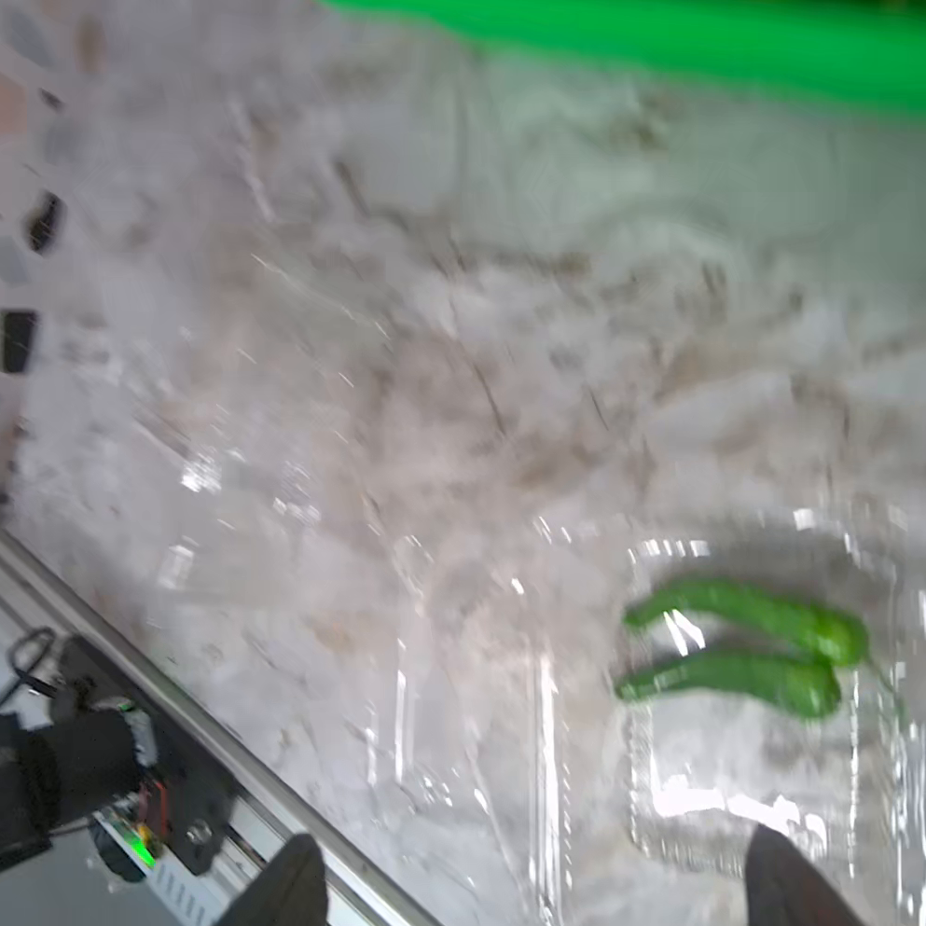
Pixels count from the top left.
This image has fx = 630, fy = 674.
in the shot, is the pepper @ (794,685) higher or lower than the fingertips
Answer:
higher
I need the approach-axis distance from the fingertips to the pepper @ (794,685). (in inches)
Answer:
4.4
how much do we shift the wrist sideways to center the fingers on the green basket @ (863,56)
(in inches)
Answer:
3.4 to the right
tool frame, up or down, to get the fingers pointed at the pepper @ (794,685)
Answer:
down
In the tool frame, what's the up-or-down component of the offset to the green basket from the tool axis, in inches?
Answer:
4.5 up
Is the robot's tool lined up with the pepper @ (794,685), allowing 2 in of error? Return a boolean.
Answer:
false
